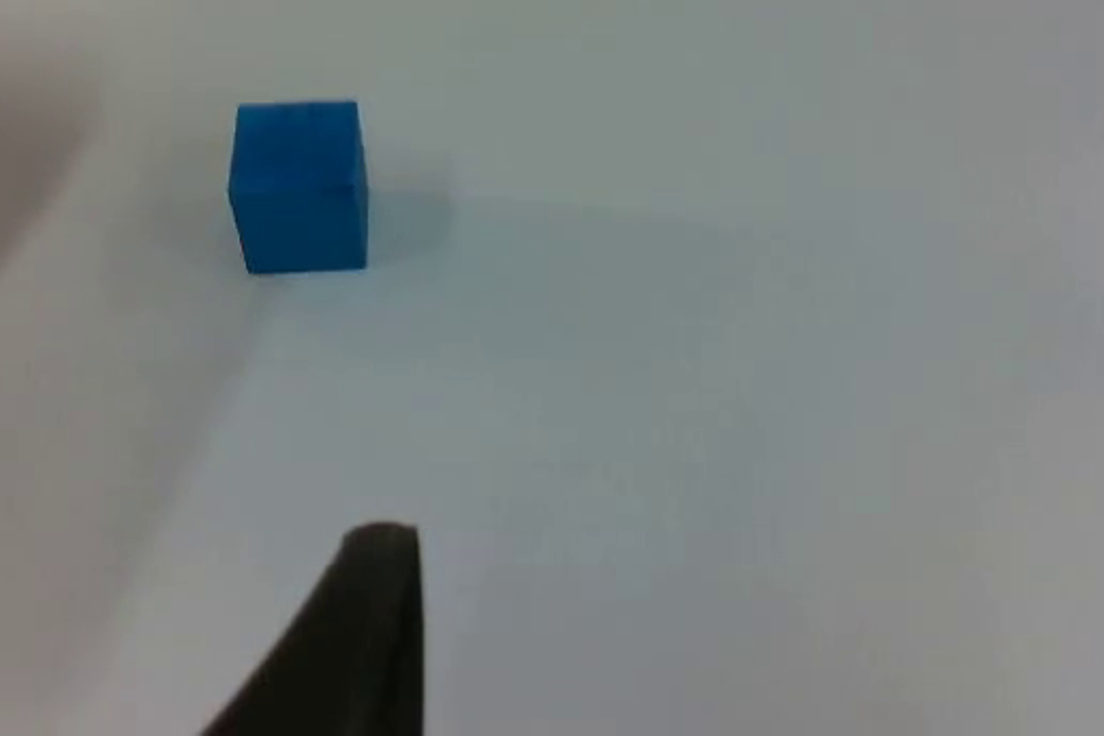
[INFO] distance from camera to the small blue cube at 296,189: 48 cm
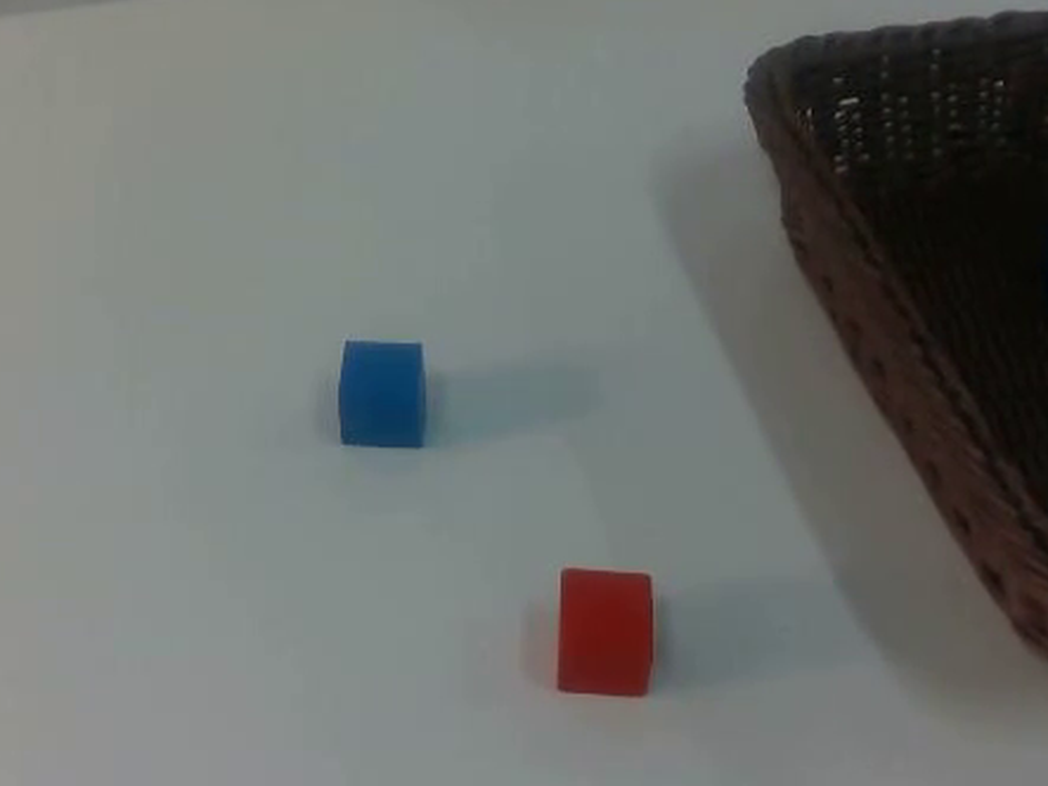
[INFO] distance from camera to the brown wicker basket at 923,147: 61 cm
